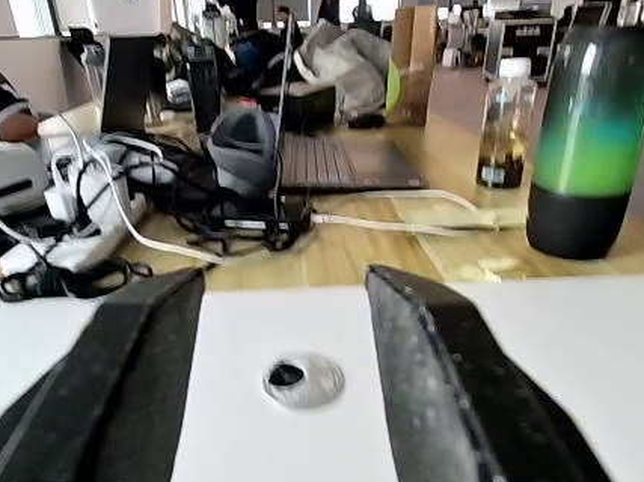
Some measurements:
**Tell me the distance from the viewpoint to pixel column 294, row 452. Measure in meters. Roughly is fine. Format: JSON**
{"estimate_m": 0.27}

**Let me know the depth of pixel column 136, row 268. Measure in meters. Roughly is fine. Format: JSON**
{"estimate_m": 0.47}

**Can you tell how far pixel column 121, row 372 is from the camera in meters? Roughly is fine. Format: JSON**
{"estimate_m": 0.06}

